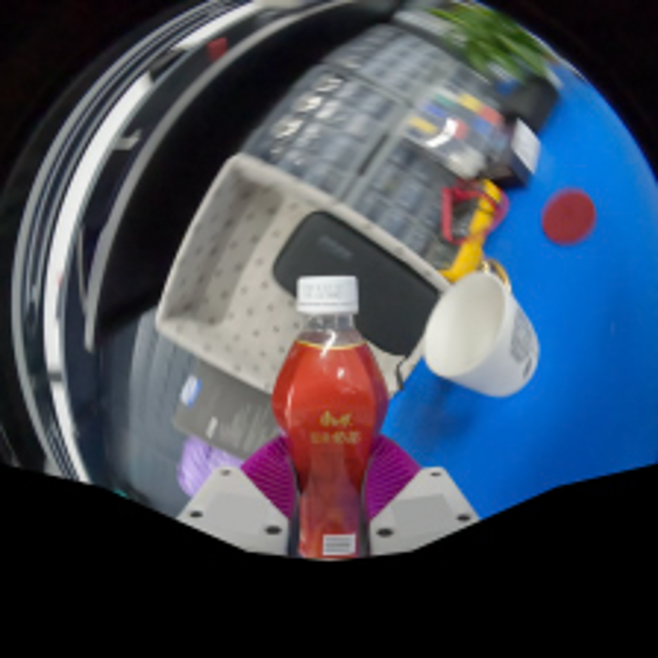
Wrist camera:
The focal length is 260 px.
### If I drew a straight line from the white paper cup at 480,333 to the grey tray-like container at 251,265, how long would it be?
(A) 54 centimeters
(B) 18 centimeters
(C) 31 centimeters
C

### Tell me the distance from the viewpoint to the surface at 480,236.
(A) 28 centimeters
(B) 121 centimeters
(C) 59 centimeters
A

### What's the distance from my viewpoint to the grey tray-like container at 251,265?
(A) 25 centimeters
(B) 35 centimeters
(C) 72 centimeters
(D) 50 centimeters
B

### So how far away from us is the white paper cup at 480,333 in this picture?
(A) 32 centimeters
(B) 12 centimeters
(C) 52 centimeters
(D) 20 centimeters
D

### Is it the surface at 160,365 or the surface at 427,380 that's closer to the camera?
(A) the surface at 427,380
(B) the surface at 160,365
A

